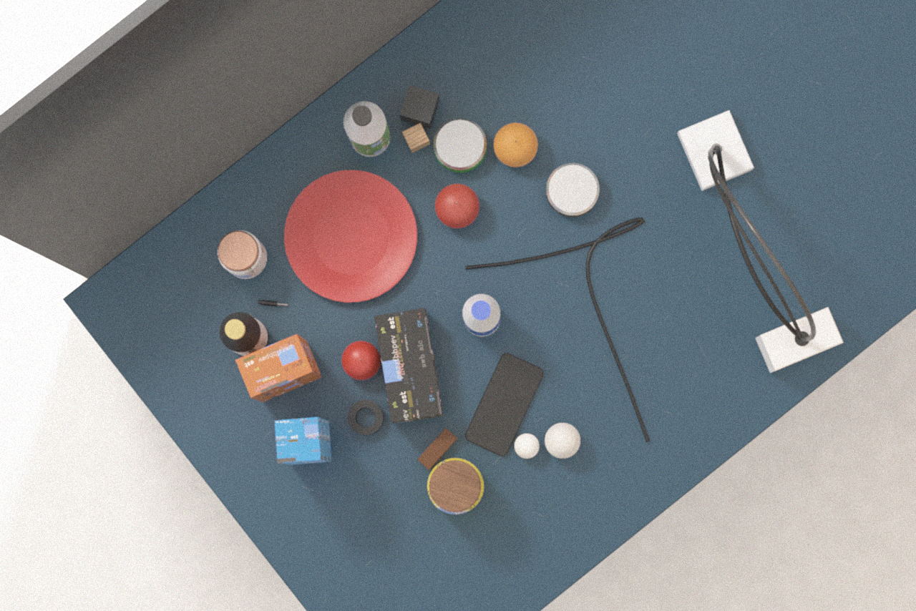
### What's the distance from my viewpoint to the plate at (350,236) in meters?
about 3.46 m

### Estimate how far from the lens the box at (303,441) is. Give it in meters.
about 3.23 m

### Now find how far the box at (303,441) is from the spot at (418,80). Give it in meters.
about 0.65 m

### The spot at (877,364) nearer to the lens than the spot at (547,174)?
no

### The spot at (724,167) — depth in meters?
about 3.43 m

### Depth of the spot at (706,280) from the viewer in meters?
about 3.44 m

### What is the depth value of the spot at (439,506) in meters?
about 3.30 m

